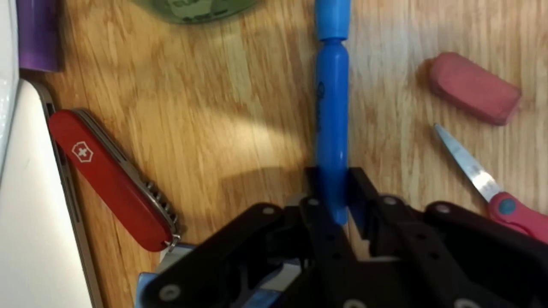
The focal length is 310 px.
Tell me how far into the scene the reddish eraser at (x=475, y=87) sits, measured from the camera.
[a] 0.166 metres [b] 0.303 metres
a

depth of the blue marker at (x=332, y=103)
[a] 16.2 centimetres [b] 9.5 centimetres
a

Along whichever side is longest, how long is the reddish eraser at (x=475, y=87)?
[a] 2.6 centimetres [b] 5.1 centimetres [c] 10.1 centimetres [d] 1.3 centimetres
b

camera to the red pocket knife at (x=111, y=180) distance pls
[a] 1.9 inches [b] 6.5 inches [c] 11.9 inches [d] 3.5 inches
b

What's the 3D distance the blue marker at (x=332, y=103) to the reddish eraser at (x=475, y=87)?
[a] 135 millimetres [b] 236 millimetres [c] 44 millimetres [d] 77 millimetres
d

